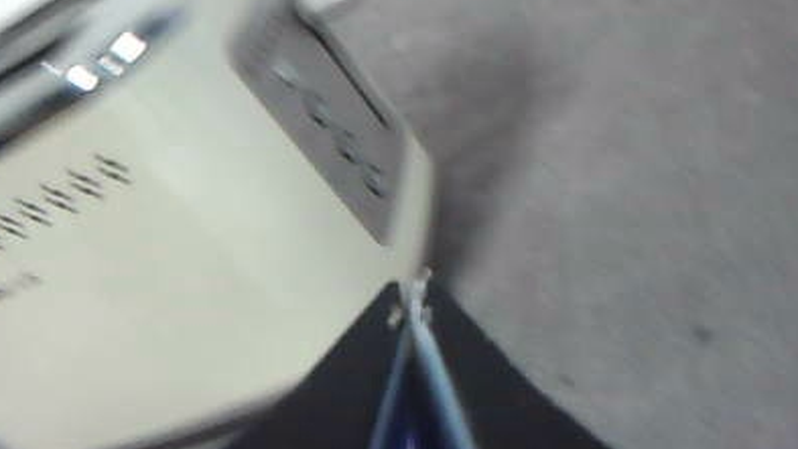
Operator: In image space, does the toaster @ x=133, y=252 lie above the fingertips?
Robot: yes
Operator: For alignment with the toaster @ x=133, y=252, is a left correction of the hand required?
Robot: yes
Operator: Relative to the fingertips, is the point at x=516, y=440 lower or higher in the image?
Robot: lower
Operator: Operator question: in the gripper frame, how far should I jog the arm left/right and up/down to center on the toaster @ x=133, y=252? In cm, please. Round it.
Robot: 11 cm to the left, 10 cm down
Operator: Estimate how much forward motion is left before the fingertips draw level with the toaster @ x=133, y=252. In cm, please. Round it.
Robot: 20 cm
